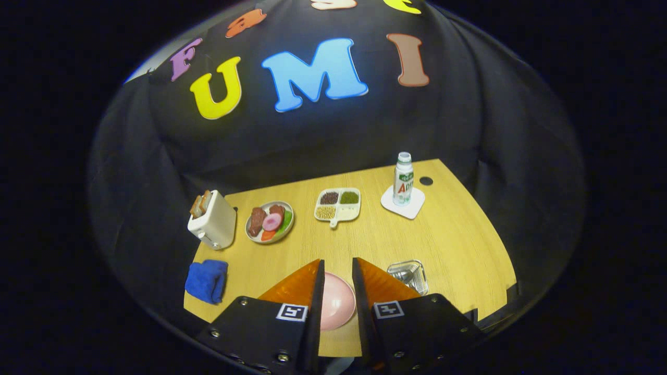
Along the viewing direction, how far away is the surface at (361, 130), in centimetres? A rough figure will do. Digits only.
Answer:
59
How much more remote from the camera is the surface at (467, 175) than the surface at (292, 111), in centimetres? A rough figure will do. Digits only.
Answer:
20
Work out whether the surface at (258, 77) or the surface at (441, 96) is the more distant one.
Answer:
surface at (441, 96)
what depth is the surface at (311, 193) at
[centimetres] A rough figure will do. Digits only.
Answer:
67
